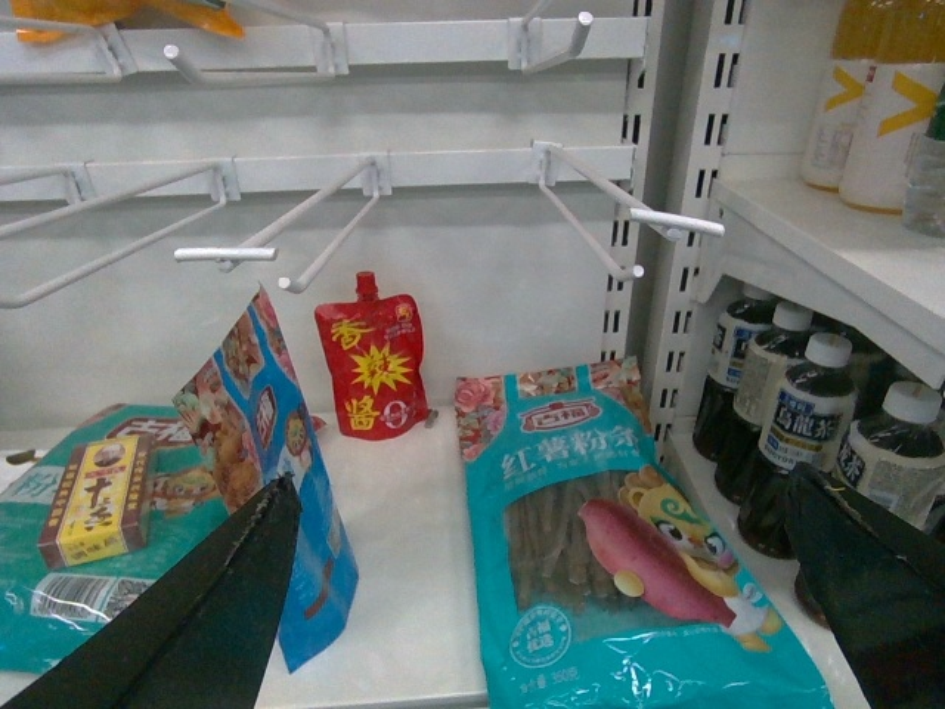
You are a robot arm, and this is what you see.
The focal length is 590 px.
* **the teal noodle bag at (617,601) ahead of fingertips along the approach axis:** 17.8 centimeters
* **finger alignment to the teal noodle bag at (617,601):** right by 8.0 centimeters, then down by 25.8 centimeters
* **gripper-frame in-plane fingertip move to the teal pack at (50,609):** left by 28.4 centimeters, then down by 25.4 centimeters
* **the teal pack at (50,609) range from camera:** 37.6 centimeters
